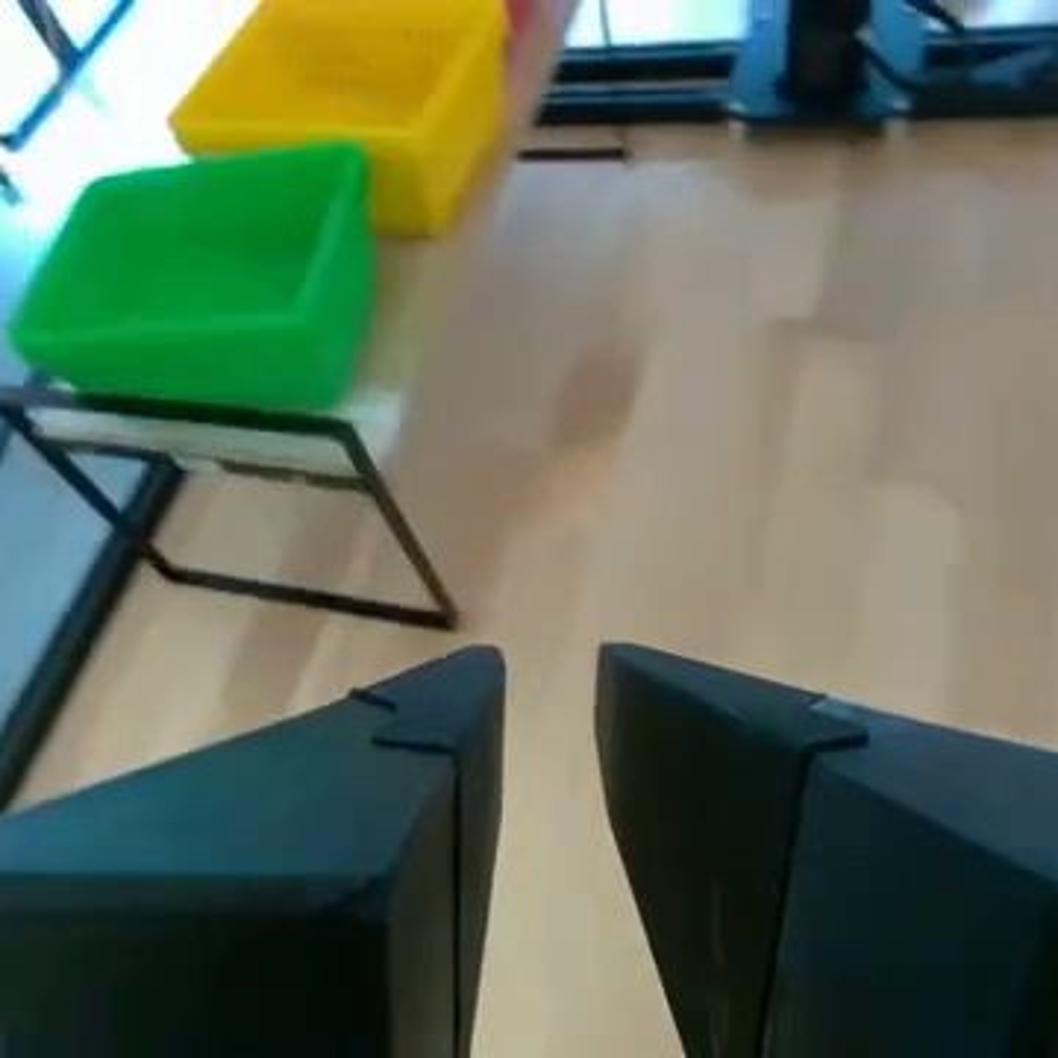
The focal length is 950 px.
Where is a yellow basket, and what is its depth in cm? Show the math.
Location: (365, 72)
Edges: (171, 117), (501, 117)
Size in the image = 501 - 171 = 330 px
Real size ≈ 17.2 cm
Depth = focal length * real size / size in the image = 950 * 17.2 / 330 = 49.5 cm
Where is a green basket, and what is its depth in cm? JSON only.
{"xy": [201, 289], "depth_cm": 49.1}
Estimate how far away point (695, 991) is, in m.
0.082
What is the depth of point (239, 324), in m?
0.389
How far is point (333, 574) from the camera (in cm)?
58.8
